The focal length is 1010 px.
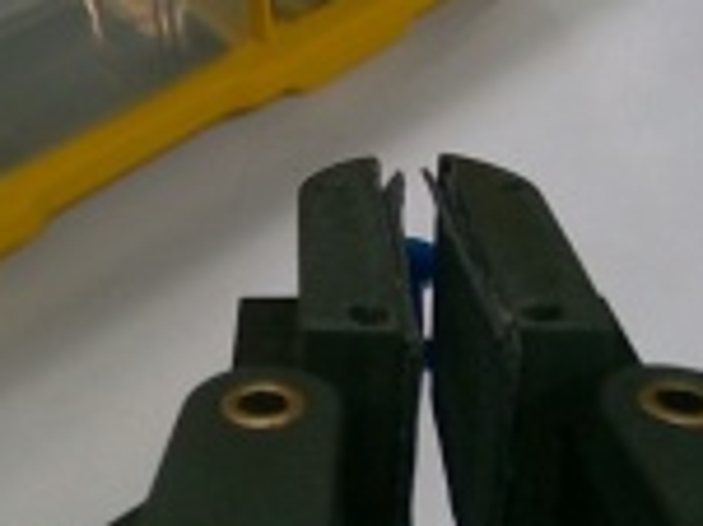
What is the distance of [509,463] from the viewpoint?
0.084 metres

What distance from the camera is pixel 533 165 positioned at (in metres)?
0.361

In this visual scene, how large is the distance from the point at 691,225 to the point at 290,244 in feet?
0.442

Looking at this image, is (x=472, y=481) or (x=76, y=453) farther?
(x=76, y=453)

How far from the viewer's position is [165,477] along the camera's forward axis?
0.217 ft

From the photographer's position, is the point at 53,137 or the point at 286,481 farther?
the point at 53,137

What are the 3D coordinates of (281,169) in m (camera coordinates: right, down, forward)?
(-0.025, -0.033, 0.357)

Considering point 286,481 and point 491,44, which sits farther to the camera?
point 491,44

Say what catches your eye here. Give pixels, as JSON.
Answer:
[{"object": "small blue push pin", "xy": [416, 258]}]

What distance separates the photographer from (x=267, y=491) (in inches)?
2.56

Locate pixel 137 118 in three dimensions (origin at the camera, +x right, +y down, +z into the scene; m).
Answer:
(-0.073, -0.049, 0.338)

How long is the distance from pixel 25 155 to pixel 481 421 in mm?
265

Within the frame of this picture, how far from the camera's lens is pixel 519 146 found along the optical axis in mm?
367

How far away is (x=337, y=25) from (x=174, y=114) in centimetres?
7.3

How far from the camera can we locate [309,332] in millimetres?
82

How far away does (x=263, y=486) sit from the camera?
0.065 metres

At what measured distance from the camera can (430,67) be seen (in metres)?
0.393

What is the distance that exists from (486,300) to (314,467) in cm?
2.6
